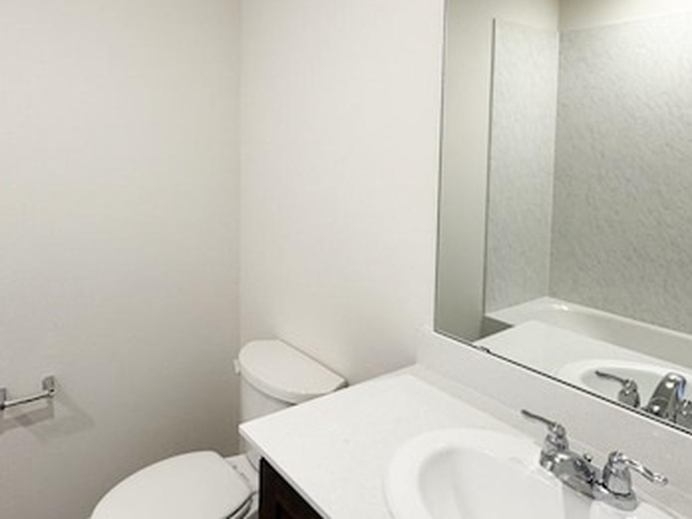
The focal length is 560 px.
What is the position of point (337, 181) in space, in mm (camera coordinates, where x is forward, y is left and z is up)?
(1690, 34, 230)

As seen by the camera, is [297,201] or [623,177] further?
[297,201]

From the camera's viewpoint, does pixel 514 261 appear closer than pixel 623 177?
No

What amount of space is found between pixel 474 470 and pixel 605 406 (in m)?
0.27

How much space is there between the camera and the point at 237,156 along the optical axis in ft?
6.96

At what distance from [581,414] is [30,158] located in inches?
63.3

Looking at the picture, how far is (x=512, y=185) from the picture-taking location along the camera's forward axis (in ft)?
4.38

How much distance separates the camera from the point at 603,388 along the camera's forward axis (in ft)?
3.67

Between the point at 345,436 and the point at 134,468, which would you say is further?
the point at 134,468

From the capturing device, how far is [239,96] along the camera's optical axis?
2.09 m

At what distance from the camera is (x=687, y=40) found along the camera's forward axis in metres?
1.03

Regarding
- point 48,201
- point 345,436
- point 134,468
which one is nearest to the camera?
point 345,436

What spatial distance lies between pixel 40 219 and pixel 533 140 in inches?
55.5

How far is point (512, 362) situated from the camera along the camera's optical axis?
1.24 meters

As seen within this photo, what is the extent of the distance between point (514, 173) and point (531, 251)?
181 mm

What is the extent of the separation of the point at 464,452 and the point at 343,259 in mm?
765

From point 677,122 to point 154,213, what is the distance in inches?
59.6

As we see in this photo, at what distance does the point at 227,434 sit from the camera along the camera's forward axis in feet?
7.34

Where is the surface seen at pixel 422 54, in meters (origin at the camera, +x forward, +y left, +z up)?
(1.41, -0.18, 0.49)

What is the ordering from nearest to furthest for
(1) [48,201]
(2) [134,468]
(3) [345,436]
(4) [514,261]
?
(3) [345,436]
(4) [514,261]
(1) [48,201]
(2) [134,468]

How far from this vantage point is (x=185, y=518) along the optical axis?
4.57 ft

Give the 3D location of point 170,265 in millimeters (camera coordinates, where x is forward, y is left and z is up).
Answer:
(1976, 647, -23)

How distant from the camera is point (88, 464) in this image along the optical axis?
72.6 inches
